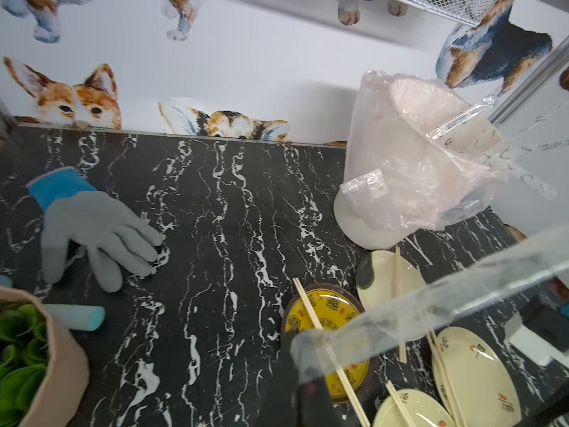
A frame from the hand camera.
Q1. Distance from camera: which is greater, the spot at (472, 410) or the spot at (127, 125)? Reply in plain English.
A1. The spot at (127, 125) is further.

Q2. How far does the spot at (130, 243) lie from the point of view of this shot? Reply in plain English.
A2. The spot at (130, 243) sits about 35.3cm away.

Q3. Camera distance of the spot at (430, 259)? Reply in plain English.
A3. It's roughly 49.9cm from the lens.

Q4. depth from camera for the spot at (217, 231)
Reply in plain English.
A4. About 42.1cm.

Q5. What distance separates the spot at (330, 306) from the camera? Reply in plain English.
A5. Depth: 38.7cm.

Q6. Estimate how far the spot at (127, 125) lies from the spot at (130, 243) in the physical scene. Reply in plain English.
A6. Looks like 29.4cm.

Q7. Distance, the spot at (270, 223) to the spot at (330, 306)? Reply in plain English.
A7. I get 17.3cm.

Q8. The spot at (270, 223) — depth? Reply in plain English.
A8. Its depth is about 45.4cm.

